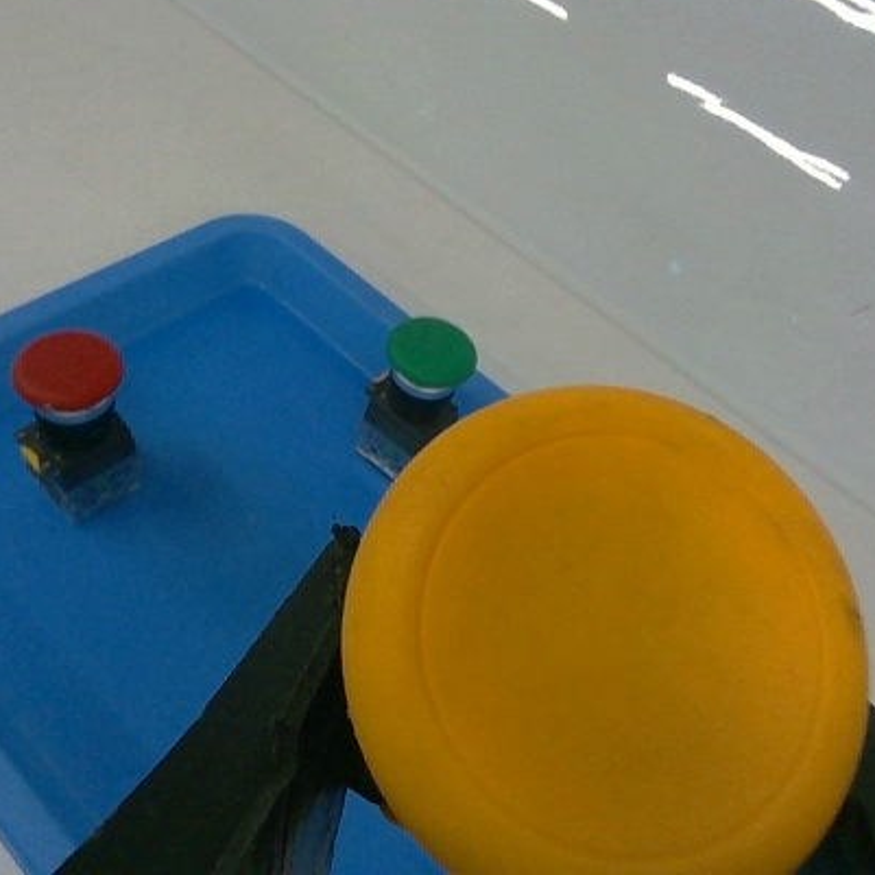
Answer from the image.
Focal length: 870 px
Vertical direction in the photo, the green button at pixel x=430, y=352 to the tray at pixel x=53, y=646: down.
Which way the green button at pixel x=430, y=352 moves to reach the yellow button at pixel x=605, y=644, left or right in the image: right.
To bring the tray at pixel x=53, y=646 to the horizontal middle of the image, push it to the right.
